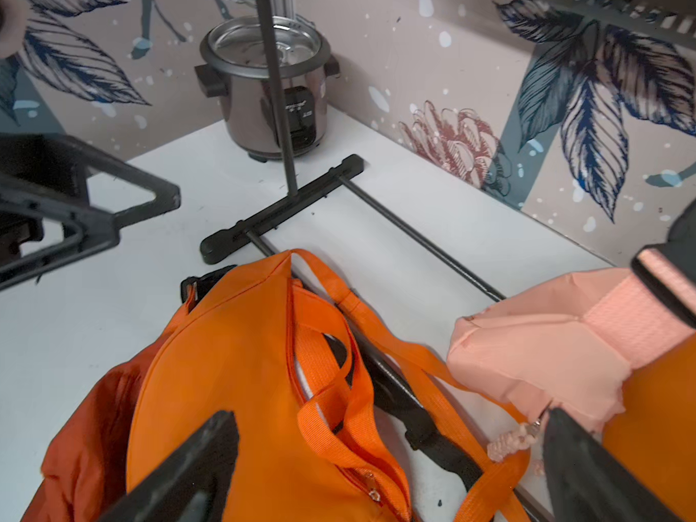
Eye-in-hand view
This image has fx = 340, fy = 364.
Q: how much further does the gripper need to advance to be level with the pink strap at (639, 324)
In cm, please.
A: Roughly 11.3 centimetres ahead of the tips.
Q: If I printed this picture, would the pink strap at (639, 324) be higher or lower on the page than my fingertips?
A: In the picture, the pink strap at (639, 324) appears higher than the fingertips.
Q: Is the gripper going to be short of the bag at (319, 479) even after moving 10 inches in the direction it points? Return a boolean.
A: False
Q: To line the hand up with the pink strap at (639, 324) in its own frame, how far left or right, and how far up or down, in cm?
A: Go 16.1 centimetres to the right and 6.3 centimetres down.
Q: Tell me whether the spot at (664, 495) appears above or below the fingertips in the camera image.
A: The spot at (664, 495) appears below the fingertips in the camera image.
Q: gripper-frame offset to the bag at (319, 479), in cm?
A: The hand-frame displacement from the fingertips to the bag at (319, 479) is 6.9 centimetres to the left, 25.7 centimetres down and 13.1 centimetres forward.
